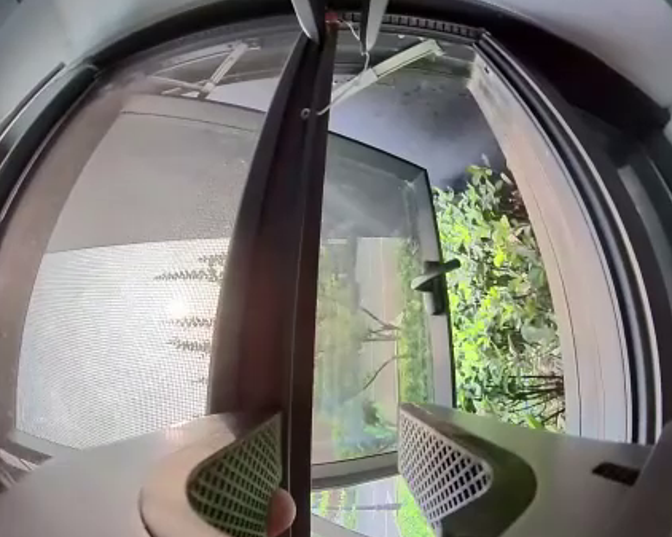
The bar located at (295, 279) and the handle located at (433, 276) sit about 375 millimeters from each other.
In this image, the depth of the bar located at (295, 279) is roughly 119 millimeters.
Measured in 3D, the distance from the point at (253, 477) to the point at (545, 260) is 365 millimeters.
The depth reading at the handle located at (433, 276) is 433 millimeters.
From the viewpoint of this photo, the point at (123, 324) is 289 millimeters away.
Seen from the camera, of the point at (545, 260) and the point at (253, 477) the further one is the point at (545, 260).
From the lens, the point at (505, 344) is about 414 millimeters away.
